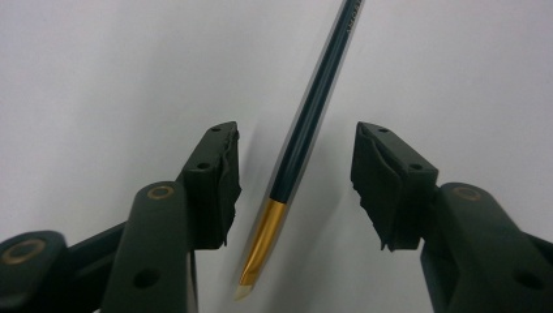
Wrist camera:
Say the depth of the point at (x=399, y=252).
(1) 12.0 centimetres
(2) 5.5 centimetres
(1)
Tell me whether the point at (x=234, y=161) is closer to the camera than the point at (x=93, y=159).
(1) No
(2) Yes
(2)
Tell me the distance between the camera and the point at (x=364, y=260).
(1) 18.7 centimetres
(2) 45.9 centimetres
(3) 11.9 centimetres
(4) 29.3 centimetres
(3)
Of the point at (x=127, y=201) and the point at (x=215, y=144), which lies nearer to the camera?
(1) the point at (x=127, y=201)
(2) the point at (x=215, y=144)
(2)
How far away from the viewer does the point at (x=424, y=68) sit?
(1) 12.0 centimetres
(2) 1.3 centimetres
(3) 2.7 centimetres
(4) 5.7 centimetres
(1)
